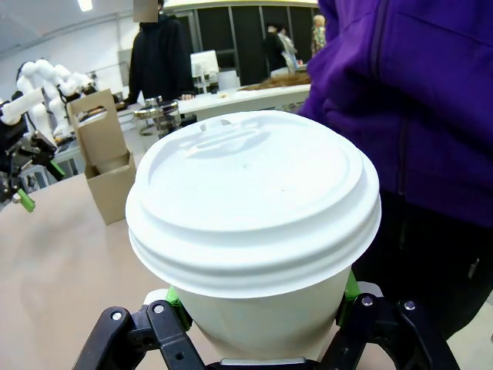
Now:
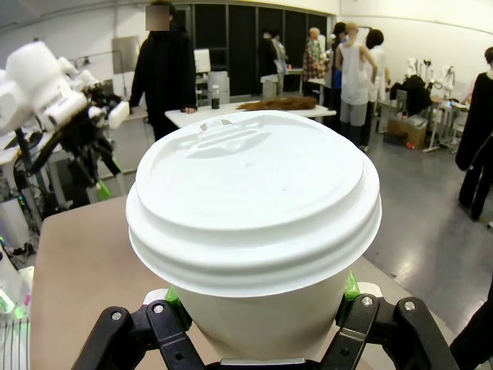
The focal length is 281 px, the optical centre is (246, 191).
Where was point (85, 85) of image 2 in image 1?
[78, 86]
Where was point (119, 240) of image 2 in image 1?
[62, 214]
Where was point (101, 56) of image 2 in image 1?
[108, 69]
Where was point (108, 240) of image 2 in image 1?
[52, 214]
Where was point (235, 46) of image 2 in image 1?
[243, 47]
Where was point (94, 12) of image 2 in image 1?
[96, 27]
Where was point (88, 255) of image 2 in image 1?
[27, 232]
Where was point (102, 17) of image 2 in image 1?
[104, 31]
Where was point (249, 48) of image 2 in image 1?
[257, 48]
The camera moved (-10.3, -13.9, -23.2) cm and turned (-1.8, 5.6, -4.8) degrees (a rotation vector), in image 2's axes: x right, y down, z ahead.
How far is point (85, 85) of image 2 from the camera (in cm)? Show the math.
In image 1: (78, 86)
Lens distortion: too large to triangulate
Estimated depth: about 182.0 cm
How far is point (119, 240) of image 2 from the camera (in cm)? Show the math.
In image 1: (62, 214)
Lens distortion: too large to triangulate
Estimated depth: about 71.6 cm
